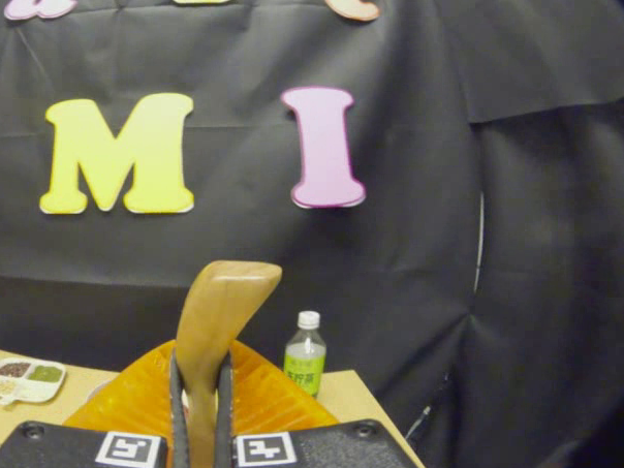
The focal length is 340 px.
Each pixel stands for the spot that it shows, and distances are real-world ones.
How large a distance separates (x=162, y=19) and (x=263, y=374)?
2.824 feet

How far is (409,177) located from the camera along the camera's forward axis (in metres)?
0.771

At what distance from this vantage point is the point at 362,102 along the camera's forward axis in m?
0.718

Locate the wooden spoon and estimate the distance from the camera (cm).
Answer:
(218, 320), 10.6 cm

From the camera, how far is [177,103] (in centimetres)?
62.2

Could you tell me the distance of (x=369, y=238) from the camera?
755 millimetres

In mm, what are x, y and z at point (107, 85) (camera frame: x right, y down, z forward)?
(-431, -387, 569)

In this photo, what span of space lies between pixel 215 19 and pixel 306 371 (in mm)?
854

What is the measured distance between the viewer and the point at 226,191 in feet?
2.155

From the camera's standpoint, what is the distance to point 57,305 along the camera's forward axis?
21.99 inches

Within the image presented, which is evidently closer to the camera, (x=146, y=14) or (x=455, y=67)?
(x=146, y=14)

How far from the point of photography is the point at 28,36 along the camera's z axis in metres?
0.461

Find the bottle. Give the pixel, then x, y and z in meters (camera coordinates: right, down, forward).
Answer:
[304, 354], at (0.000, 0.195, 0.453)

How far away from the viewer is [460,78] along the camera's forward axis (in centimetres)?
79.0

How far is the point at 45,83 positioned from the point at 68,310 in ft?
2.059

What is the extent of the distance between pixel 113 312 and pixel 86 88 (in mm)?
593

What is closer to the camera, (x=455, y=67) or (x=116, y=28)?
(x=116, y=28)

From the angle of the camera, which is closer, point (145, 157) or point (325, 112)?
point (145, 157)

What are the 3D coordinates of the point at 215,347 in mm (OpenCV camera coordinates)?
(-31, 46, 108)
